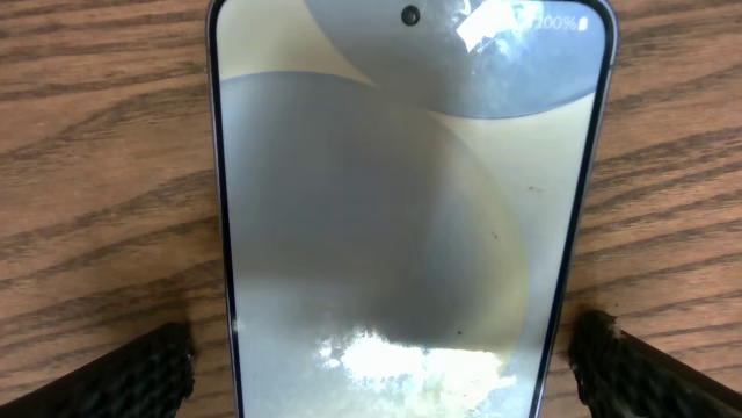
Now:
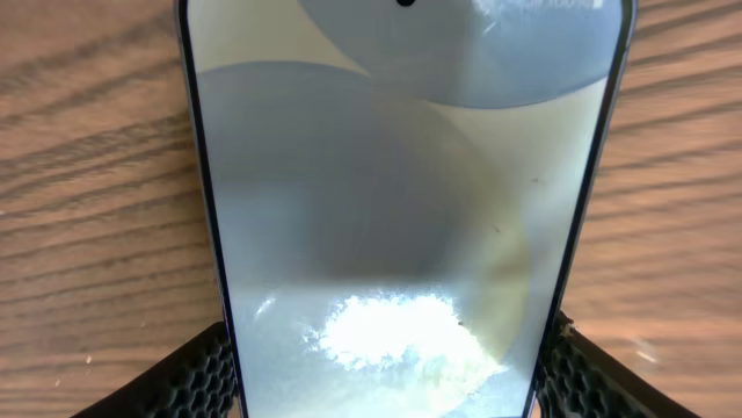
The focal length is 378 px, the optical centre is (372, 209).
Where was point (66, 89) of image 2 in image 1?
[61, 255]
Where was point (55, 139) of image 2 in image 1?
[44, 300]
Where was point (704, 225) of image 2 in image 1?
[721, 371]
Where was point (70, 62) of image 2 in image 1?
[67, 230]
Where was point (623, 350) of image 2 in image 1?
out of view
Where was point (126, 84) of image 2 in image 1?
[121, 249]
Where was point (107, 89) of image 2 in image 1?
[101, 254]
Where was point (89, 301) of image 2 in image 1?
out of view
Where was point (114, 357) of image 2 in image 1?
out of view
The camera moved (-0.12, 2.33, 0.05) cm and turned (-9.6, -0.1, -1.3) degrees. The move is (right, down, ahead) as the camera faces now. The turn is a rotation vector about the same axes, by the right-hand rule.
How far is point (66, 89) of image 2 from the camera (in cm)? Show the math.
Match in image 1: (61, 255)
Lens distortion: small
Without the rotation = (61, 255) rotated by (9.6, 0.1, 1.3) degrees = (63, 184)
Disparity in y = 184 − 89 = 95 px
Pixels from centre = 184 − 209 = -25 px
Depth = (focal length × move down − pixels from centre × move ahead) / disparity = (378 × 2.33 − (-25) × 0.05) / 95 = (880.74 − (-1.25)) / 95 = 881.99 / 95 = 9.3 cm
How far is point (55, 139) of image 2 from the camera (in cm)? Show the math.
Match in image 1: (44, 300)
Lens distortion: small
Without the rotation = (44, 300) rotated by (9.6, 0.1, 1.3) degrees = (52, 228)
Disparity in y = 228 − 139 = 89 px
Pixels from centre = 228 − 209 = 19 px
Depth = (focal length × move down − pixels from centre × move ahead) / disparity = (378 × 2.33 − 19 × 0.05) / 89 = (880.74 − 0.95) / 89 = 879.79 / 89 = 9.9 cm
